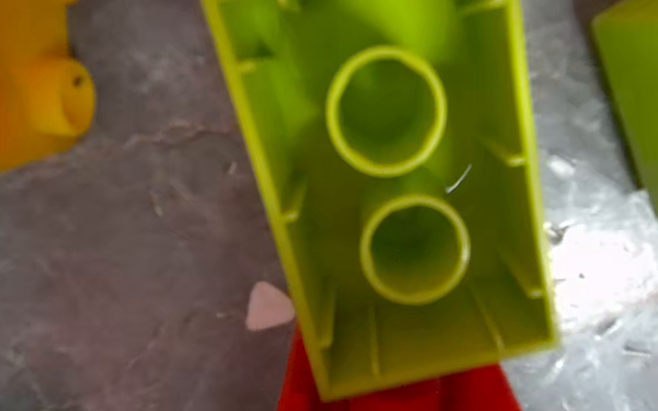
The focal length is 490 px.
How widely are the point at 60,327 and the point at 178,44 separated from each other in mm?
50

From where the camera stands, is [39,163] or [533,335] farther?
[39,163]

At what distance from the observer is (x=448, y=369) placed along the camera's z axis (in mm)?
62

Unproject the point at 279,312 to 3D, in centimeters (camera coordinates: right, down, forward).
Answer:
(-0.8, 1.8, 8.7)

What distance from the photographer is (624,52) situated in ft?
0.205

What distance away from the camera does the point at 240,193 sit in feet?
0.267

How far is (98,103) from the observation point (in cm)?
7.9

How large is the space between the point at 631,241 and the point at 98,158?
0.089 meters

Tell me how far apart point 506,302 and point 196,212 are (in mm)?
50

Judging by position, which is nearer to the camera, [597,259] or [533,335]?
[533,335]

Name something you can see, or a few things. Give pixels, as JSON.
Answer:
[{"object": "lime green brick", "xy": [384, 142]}]

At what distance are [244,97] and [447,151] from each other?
1.39 inches

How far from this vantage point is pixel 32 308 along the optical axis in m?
0.089

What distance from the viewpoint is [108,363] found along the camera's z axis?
0.091 m

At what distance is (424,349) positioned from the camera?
0.212ft

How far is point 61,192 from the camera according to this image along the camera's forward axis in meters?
0.083

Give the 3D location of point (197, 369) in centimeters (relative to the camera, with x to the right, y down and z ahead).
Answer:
(-2.3, 2.8, 9.1)
